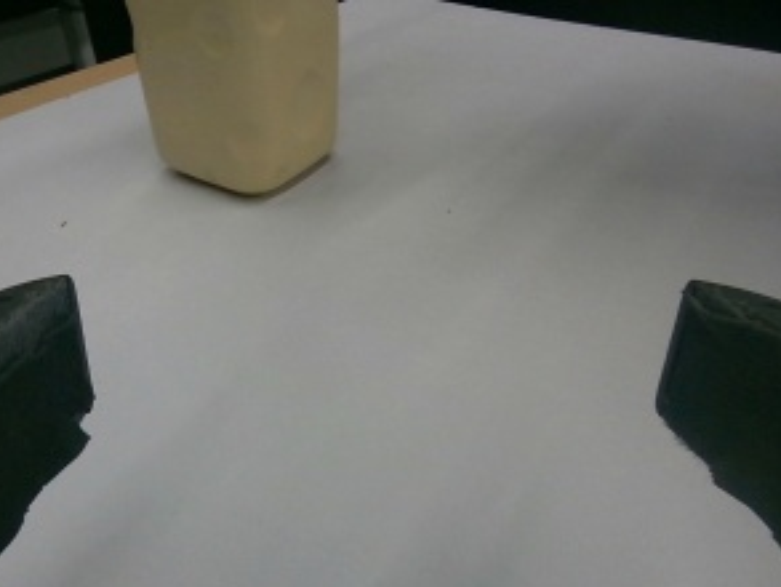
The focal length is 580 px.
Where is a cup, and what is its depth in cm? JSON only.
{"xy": [238, 86], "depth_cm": 26.1}
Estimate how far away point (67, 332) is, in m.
0.08
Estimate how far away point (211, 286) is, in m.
0.25
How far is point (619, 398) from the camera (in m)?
0.20
